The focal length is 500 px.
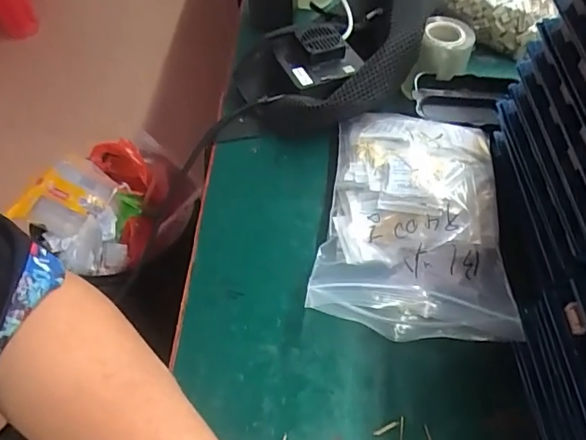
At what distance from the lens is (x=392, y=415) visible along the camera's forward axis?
0.325 meters

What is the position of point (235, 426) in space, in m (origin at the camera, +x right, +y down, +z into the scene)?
(-0.037, 0.132, 0.321)

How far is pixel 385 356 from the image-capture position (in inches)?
13.47

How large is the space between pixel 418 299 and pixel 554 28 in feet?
0.666

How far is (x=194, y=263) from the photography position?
15.84 inches

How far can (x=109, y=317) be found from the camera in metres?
0.348

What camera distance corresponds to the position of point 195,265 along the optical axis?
0.402 meters

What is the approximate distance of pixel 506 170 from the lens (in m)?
0.456

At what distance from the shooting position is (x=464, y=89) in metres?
0.493

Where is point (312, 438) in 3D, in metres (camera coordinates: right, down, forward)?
(0.012, 0.136, 0.314)

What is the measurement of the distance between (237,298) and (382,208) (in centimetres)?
12.8

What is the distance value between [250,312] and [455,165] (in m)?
0.199

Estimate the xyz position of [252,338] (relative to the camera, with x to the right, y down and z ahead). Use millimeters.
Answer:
(-29, 84, 358)

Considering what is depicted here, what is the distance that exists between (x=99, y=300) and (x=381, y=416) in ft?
0.689

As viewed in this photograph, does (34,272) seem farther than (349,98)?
No

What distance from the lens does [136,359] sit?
314 mm

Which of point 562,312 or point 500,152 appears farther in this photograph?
point 500,152

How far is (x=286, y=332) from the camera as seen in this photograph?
0.361 meters

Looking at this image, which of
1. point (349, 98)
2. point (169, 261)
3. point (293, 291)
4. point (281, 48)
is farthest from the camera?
point (169, 261)

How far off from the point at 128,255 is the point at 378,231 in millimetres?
658

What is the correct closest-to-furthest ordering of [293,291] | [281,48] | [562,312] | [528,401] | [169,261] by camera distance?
[562,312] → [528,401] → [293,291] → [281,48] → [169,261]

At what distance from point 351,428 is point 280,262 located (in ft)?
0.426

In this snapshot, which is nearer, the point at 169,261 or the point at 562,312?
the point at 562,312
